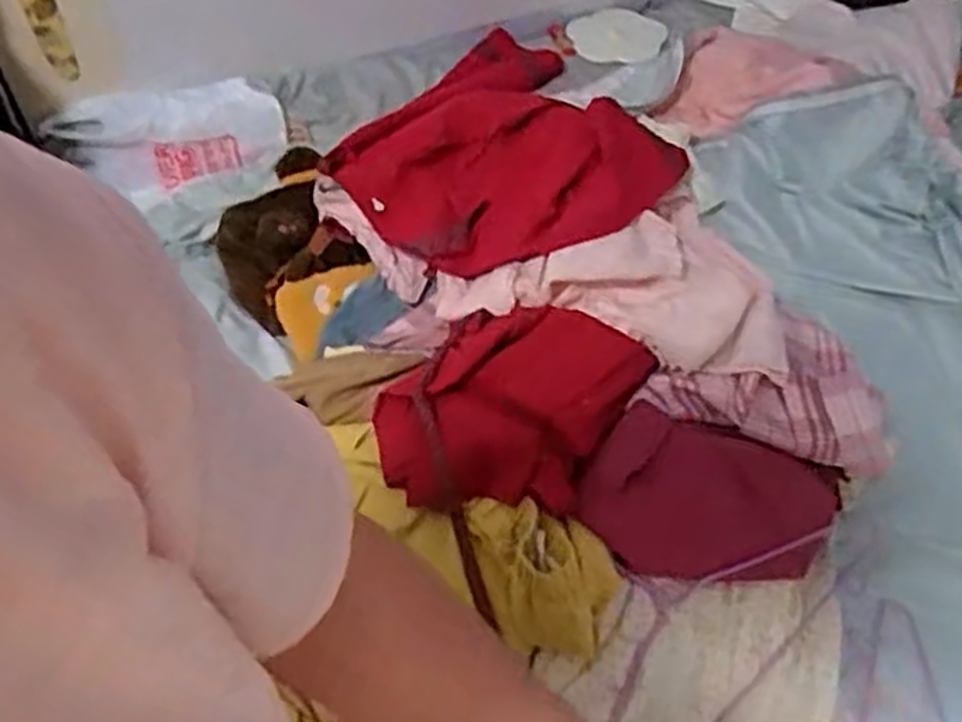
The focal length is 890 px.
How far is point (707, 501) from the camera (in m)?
0.799
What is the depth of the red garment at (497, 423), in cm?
87.5
